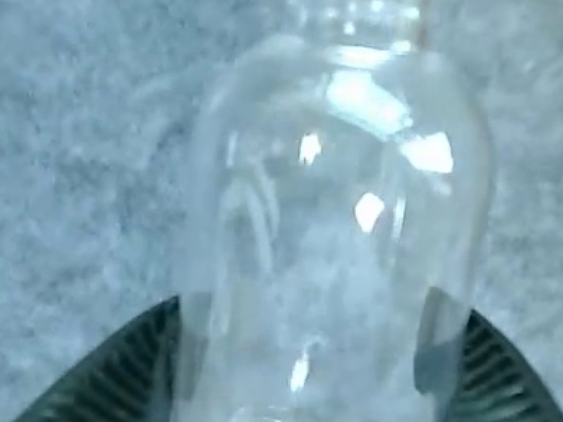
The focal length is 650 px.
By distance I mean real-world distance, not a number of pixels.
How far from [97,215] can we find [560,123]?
13.0 centimetres

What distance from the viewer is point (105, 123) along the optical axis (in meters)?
0.172

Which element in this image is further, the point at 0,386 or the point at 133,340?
the point at 0,386

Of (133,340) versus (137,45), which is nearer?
(133,340)

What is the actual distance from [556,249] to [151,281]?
0.109 meters

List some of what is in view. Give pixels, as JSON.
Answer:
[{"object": "bare bottle", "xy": [337, 205]}]

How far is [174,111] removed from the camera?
0.571ft

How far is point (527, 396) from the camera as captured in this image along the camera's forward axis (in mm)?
98

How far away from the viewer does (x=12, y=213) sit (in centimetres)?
16.8

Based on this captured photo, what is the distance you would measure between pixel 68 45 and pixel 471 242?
12.0 centimetres

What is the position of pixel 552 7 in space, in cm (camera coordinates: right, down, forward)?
(7.8, -5.8, 18.6)

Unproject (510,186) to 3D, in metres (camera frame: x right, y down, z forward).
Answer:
(0.063, -0.007, 0.180)

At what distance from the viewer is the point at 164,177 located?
0.172 meters

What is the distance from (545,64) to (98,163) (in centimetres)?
12.7

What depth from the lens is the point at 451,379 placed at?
0.107m

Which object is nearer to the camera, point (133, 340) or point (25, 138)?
point (133, 340)

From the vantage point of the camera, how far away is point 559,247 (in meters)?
0.179

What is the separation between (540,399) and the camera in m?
0.097
